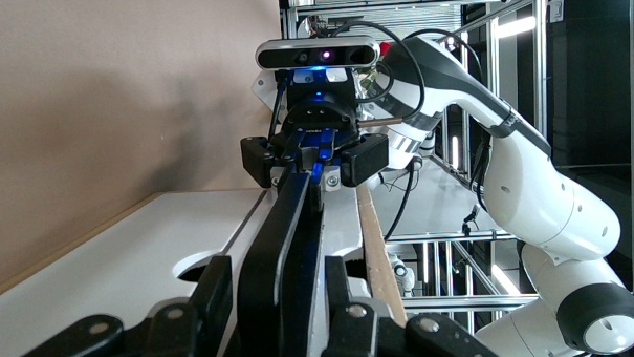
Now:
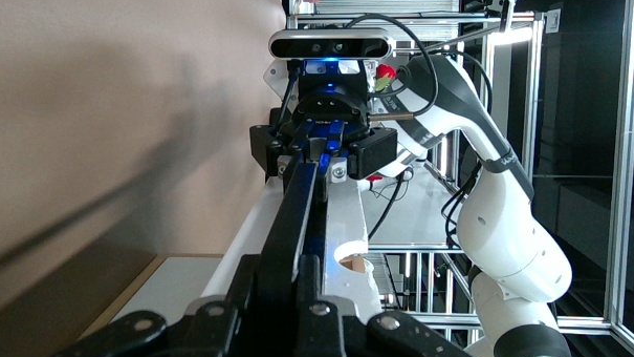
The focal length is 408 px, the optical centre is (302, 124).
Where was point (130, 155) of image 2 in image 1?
[117, 67]
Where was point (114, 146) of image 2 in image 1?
[98, 49]
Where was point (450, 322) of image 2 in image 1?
[471, 304]
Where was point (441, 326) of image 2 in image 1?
[463, 308]
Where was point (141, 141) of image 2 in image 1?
[130, 58]
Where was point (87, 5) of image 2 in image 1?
out of view
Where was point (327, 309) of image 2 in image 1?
on the gripper
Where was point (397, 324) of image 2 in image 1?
on the gripper
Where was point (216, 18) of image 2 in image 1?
out of view
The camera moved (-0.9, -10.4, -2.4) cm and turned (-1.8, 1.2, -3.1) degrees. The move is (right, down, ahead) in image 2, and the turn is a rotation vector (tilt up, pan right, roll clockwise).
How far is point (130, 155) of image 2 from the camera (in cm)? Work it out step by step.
Same point in image 1: (117, 67)
Lens distortion: small
Without the rotation = (117, 67) rotated by (1.8, -1.2, 3.1) degrees = (109, 43)
Parallax in y = 43 - 155 = -112 px
Pixels from centre = 43 - 124 = -81 px
Depth = (focal length * move down - pixels from centre * move ahead) / parallax = (408 * (-10.4) - (-81) * (-2.4)) / (-112) = (-4243.2 - 194.4) / (-112) = -4437.6 / (-112) = 39.6 cm
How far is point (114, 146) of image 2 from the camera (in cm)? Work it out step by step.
Same point in image 1: (98, 49)
Lens distortion: small
Without the rotation = (98, 49) rotated by (1.8, -1.2, 3.1) degrees = (91, 23)
Parallax in y = 23 - 146 = -123 px
Pixels from centre = 23 - 124 = -101 px
Depth = (focal length * move down - pixels from centre * move ahead) / parallax = (408 * (-10.4) - (-101) * (-2.4)) / (-123) = (-4243.2 - 242.4) / (-123) = -4485.6 / (-123) = 36.5 cm
